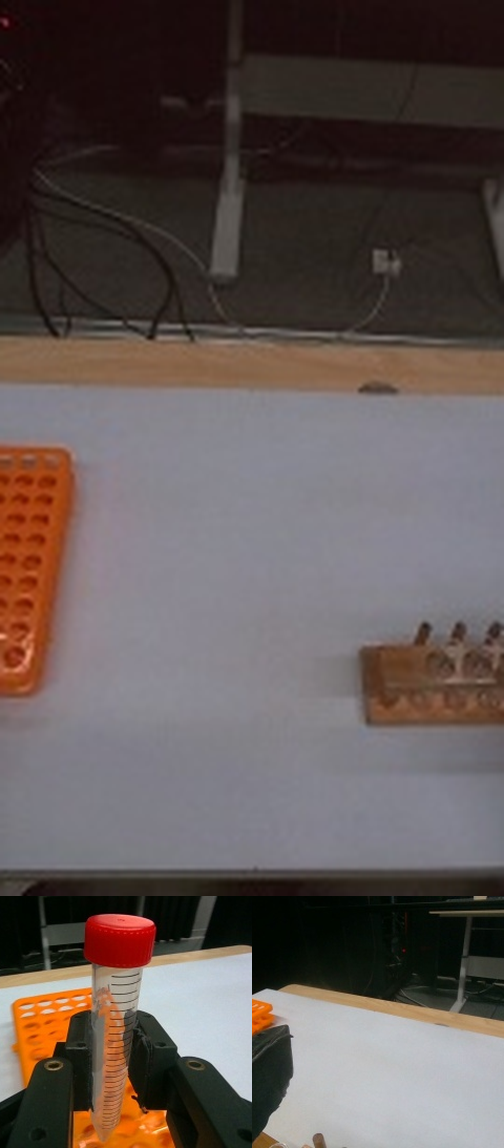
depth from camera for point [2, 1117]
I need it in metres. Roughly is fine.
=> 0.06
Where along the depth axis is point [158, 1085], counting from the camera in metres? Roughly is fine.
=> 0.08
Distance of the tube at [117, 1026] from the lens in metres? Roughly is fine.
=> 0.08
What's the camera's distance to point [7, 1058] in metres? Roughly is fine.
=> 0.26
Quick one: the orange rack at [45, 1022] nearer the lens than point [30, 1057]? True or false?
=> false
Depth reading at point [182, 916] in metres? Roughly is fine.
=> 2.53
